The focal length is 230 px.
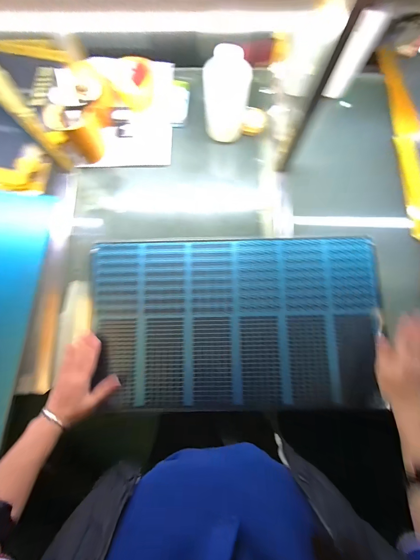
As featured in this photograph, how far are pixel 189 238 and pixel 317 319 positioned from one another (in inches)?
12.85

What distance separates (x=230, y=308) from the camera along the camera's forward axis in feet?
1.610

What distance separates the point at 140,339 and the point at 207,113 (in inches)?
20.00

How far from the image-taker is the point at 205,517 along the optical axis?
200 mm

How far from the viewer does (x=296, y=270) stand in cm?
50.5

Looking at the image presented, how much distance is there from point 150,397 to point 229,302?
0.251m

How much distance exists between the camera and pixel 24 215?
0.864m

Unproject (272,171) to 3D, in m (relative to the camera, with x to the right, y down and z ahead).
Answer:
(0.150, -0.260, 0.553)

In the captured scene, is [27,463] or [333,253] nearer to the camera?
[27,463]

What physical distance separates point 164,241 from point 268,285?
0.819 feet

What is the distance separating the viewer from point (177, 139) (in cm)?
58.3

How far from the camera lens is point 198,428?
0.563m

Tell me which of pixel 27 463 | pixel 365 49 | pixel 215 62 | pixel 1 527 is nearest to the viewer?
pixel 1 527

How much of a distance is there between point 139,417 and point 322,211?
2.795 feet

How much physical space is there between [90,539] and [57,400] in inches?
11.98

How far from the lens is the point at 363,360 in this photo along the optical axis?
505 mm

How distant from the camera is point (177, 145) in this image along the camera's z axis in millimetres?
587

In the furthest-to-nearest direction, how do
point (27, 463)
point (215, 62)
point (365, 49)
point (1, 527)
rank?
point (365, 49) > point (215, 62) > point (27, 463) > point (1, 527)

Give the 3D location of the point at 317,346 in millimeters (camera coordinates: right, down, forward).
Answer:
(224, 139, 481)

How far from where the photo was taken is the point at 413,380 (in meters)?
0.400

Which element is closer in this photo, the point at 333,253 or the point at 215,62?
the point at 215,62

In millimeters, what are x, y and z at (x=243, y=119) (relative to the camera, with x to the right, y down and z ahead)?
(75, -362, 522)

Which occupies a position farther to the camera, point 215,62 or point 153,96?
point 153,96
